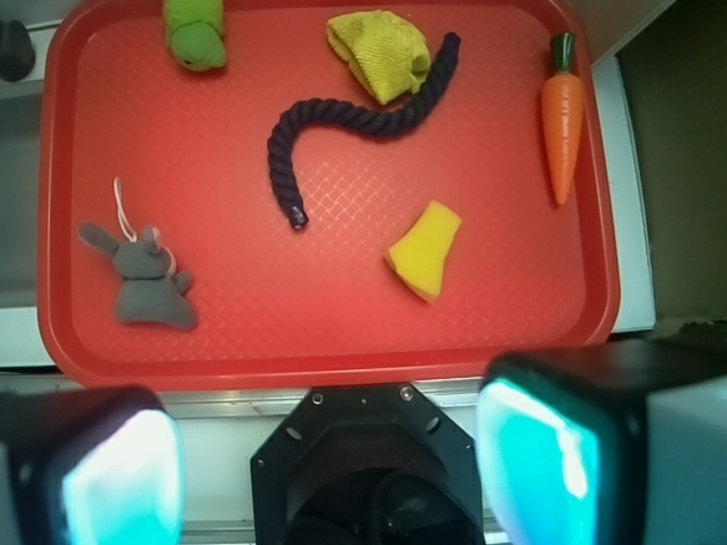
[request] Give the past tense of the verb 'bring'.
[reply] The past tense of 'bring' is 'brought'.
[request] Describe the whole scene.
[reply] Several small items, including a plush toy, a twisted rope, a toy carrot and a crumpled cloth, are spread out and seen from above. Parts of a dark gripper with bright glowing patches show along the bottom edge.
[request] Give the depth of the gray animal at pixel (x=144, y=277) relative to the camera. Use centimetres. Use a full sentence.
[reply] Relative to the camera, the gray animal at pixel (x=144, y=277) sits at a depth of 25.4cm.
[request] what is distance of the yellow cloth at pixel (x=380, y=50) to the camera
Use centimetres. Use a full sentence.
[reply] The yellow cloth at pixel (x=380, y=50) lies at roughly 27.1cm from the camera.
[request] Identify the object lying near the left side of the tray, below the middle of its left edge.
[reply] A gray plush toy with ears
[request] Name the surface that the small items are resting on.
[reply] A red plastic tray
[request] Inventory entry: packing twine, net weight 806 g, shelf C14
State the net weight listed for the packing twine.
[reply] 806 g
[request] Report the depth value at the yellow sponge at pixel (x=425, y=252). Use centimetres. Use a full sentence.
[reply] The range from the camera to the yellow sponge at pixel (x=425, y=252) is 27.7cm.
